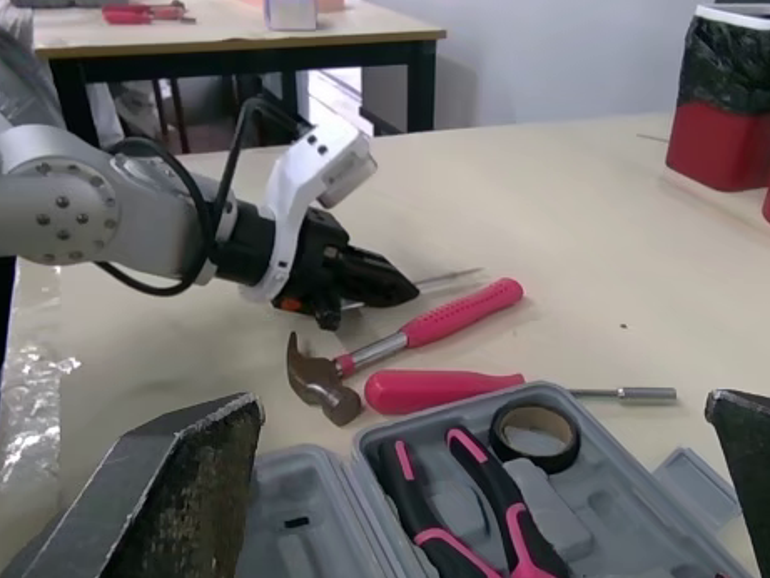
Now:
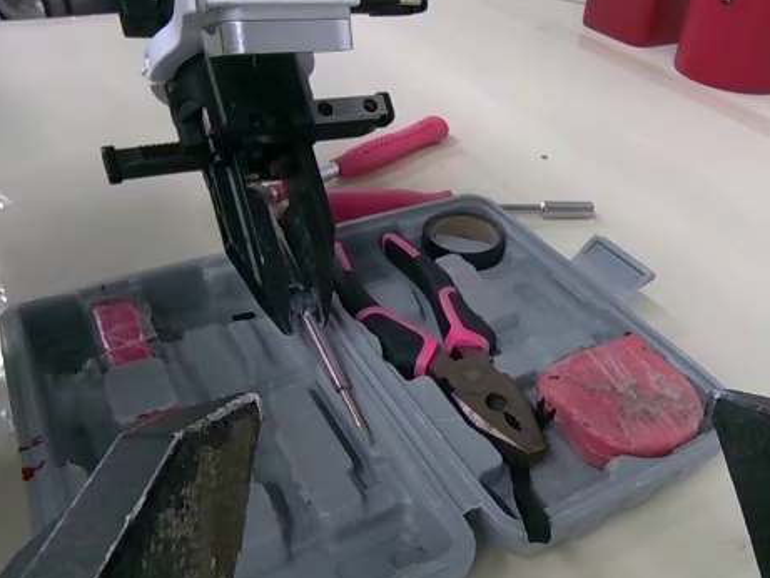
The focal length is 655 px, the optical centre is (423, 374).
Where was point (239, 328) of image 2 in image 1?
[290, 544]
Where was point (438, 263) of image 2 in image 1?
[506, 468]
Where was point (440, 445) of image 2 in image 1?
out of view
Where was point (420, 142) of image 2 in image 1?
[493, 307]
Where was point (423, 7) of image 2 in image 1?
moved
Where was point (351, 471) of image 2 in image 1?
out of view
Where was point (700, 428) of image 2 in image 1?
out of view
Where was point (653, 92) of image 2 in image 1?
[739, 245]
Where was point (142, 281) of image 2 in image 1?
hidden
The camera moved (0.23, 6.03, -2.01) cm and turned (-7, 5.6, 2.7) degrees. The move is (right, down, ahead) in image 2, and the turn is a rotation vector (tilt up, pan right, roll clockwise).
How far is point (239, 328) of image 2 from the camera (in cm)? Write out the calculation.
Match in image 1: (290, 544)
Lens distortion: small
Corrected for the turn = (290, 544) rotated by (7, -5.6, -2.7) degrees = (232, 471)
Shift in y = 471 - 328 = 143 px
Pixels from centre = 471 - 374 = 97 px
Depth = (focal length * move down - pixels from centre * move ahead) / shift = (655 * 6.03 - 97 * (-2.01)) / 143 = (3949.65 - (-194.97)) / 143 = 4144.62 / 143 = 29.0 cm
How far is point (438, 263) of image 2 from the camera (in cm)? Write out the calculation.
Match in image 1: (506, 468)
Lens distortion: small
Corrected for the turn = (506, 468) rotated by (7, -5.6, -2.7) degrees = (443, 384)
Shift in y = 384 - 263 = 121 px
Pixels from centre = 384 - 374 = 10 px
Depth = (focal length * move down - pixels from centre * move ahead) / shift = (655 * 6.03 - 10 * (-2.01)) / 121 = (3949.65 - (-20.1)) / 121 = 3969.75 / 121 = 32.8 cm
